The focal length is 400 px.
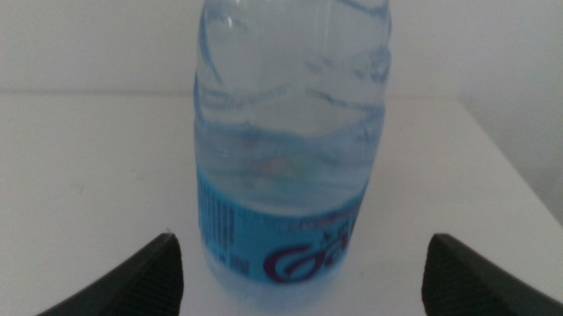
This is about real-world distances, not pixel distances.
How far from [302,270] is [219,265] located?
3.4 centimetres

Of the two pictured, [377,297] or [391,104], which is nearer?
[377,297]

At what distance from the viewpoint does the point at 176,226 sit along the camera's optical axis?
0.646ft

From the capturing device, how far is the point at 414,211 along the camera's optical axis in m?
0.22

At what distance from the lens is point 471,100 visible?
1.094 ft

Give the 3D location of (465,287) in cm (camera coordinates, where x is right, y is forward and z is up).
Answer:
(4.5, 9.4, -3.0)

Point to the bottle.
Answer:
(290, 158)

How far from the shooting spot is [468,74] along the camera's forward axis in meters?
0.32

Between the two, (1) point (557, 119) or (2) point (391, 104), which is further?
(1) point (557, 119)

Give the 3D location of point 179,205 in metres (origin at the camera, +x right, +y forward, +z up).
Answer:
(-0.050, 0.208, -0.024)

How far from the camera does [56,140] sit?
0.24m

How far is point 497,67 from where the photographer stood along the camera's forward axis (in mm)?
315

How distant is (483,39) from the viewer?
298 mm

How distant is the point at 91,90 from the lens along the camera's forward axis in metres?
0.28

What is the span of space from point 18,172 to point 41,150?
0.02m

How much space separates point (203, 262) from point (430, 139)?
0.599 feet

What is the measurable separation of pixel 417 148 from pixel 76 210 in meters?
0.21

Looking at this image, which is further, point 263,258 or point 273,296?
point 273,296
